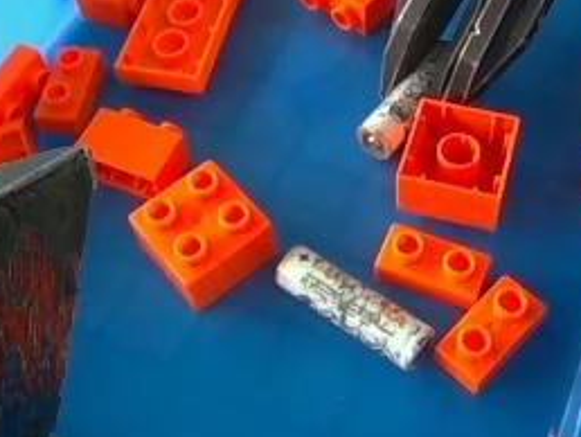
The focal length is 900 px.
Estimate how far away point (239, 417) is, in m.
0.231
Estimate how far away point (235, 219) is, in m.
0.252
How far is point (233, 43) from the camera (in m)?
0.310
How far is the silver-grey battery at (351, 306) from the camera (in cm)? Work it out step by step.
True size: about 4.5 cm
Endpoints: (282, 262), (421, 351)
Apparent size = sqrt((421 - 282)^2 + (351 - 262)^2) = 165 px
Distance from the camera = focal length * true size / apparent size = 900 * 4.5 / 165 = 24.5 cm
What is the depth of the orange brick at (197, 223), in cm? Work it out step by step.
True size: about 3.3 cm
Endpoints: (171, 188), (240, 280)
Apparent size = sqrt((240 - 171)^2 + (280 - 188)^2) = 115 px
Distance from the camera = focal length * true size / apparent size = 900 * 3.3 / 115 = 25.8 cm
